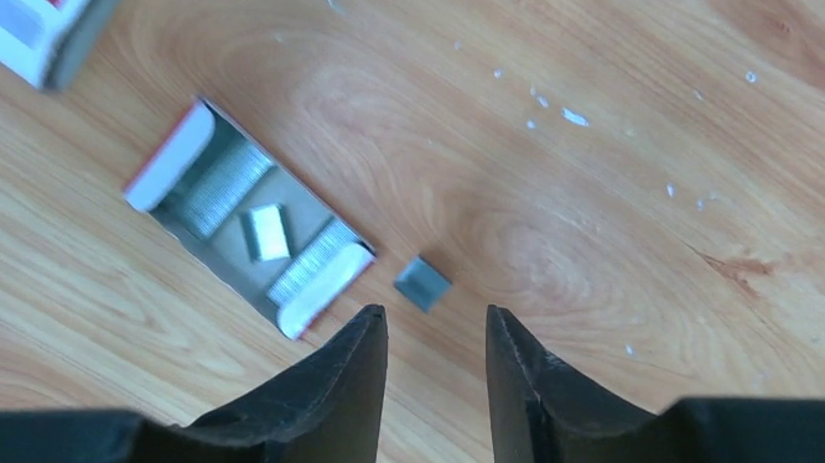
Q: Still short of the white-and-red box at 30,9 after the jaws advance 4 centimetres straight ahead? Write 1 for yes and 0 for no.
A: 1
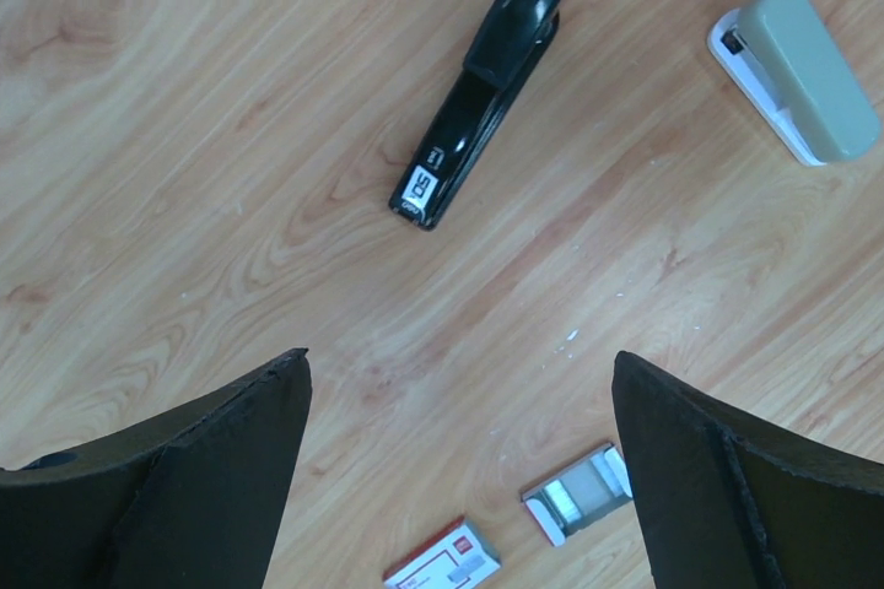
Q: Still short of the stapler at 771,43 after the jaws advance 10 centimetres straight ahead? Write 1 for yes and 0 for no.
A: 1
